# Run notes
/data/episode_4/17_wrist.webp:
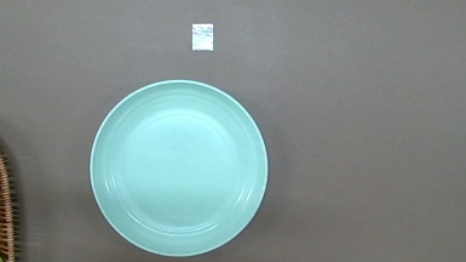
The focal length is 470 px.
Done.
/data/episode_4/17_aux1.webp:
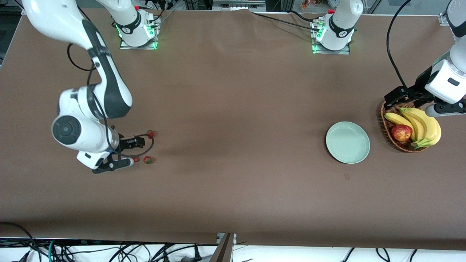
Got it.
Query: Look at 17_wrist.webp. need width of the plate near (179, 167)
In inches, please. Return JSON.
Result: {"estimate_in": 7.8}
